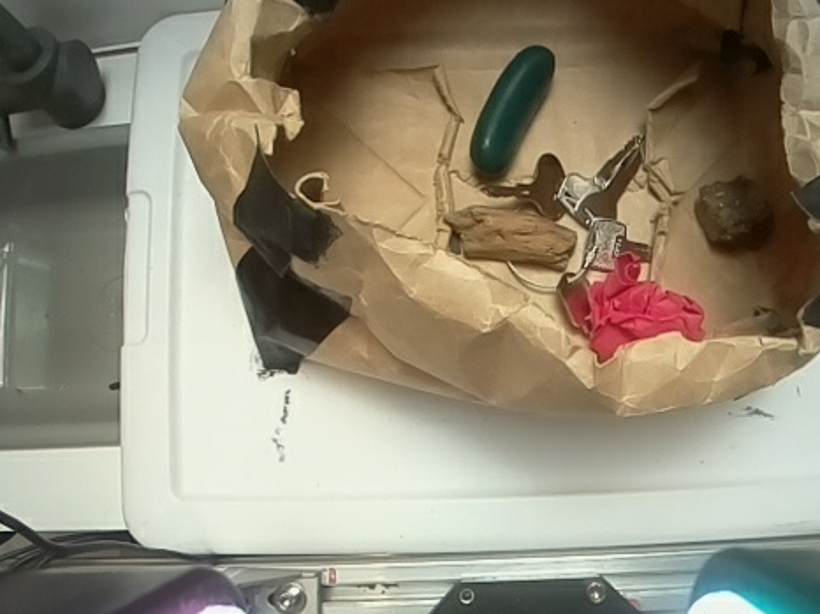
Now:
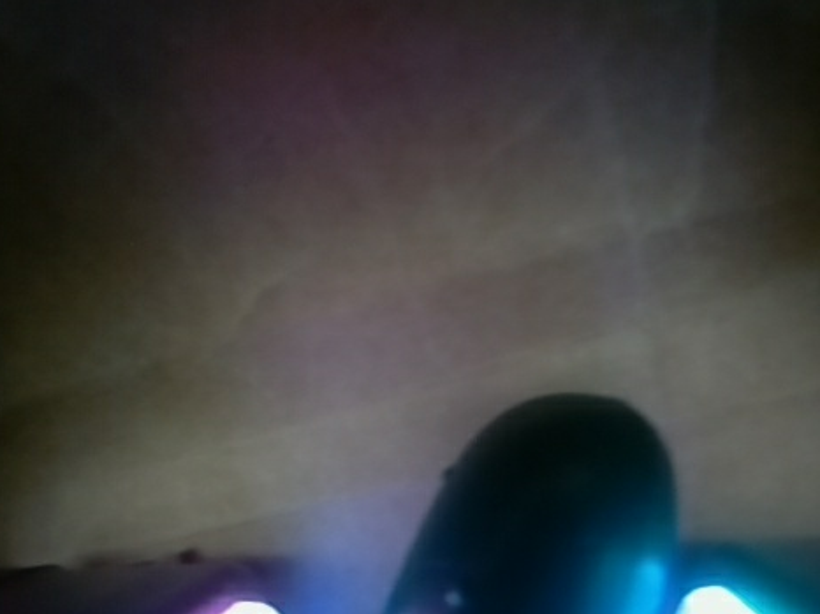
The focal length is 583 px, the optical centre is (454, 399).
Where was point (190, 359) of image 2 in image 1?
[452, 26]
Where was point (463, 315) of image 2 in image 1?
[510, 30]
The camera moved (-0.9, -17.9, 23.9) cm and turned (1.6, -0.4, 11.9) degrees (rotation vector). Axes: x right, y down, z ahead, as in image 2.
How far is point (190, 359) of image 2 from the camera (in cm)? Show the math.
Match in image 1: (452, 26)
Lens distortion: too large to triangulate
Depth ≈ 6.3 cm
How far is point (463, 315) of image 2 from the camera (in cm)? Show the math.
Match in image 1: (510, 30)
Lens distortion: too large to triangulate
Depth ≈ 6.4 cm
